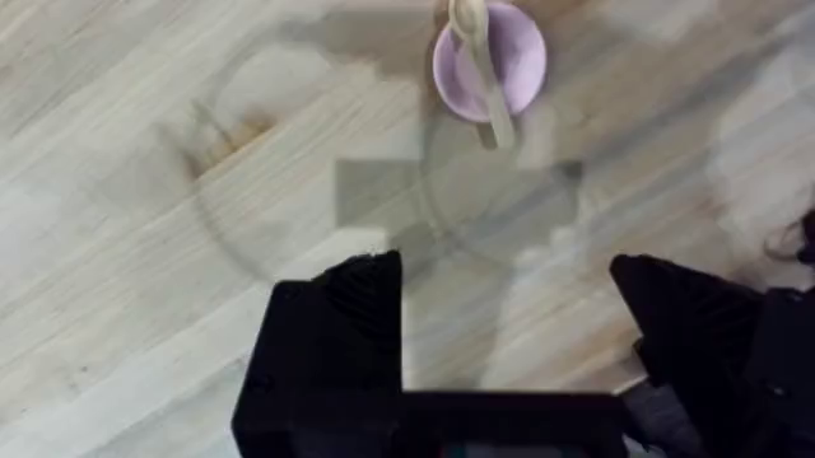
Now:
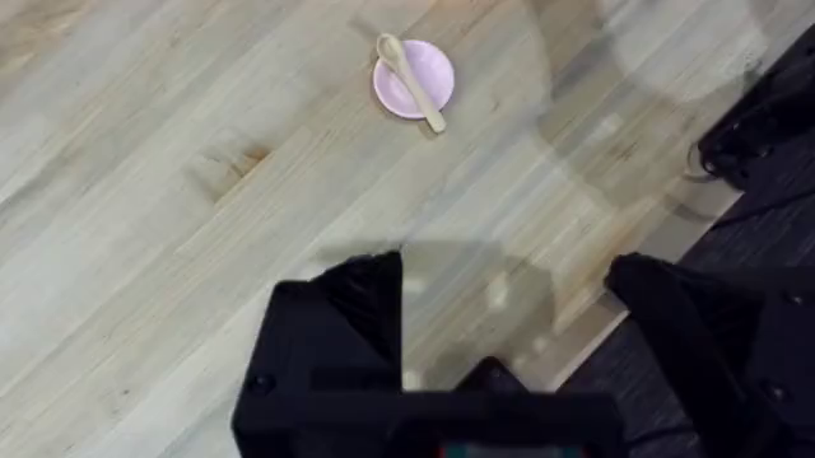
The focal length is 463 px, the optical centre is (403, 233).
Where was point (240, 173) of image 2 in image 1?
[232, 145]
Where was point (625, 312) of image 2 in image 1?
[645, 375]
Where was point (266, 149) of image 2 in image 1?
[271, 119]
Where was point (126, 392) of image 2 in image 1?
[85, 369]
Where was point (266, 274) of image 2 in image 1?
[255, 273]
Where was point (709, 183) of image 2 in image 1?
[795, 263]
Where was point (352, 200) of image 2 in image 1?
[372, 206]
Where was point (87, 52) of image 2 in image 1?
out of view
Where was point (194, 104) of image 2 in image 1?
[174, 32]
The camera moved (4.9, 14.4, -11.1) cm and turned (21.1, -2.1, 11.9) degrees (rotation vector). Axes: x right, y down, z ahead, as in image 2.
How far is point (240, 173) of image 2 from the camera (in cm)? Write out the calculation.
In image 1: (232, 145)
Lens distortion: small
Corrected for the turn = (232, 145) rotated by (-21.1, 2.1, -11.9) degrees = (253, 352)
Shift in y = 352 − 173 = 179 px
Pixels from centre = 352 − 233 = 119 px
Depth = (focal length × move down − pixels from centre × move ahead) ÷ shift = (463 × 14.4 − 119 × (-11.1)) ÷ 179 = (6667.2 − (-1320.9)) ÷ 179 = 7988.1 ÷ 179 = 44.6 cm
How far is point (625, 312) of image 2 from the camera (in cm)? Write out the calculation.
In image 1: (645, 375)
Lens distortion: small
Corrected for the turn = (645, 375) rotated by (-21.1, 2.1, -11.9) degrees = (765, 528)
Shift in y = 528 − 312 = 216 px
Pixels from centre = 528 − 233 = 295 px
Depth = (focal length × move down − pixels from centre × move ahead) ÷ shift = (463 × 14.4 − 295 × (-11.1)) ÷ 216 = (6667.2 − (-3274.5)) ÷ 216 = 9941.7 ÷ 216 = 46.0 cm
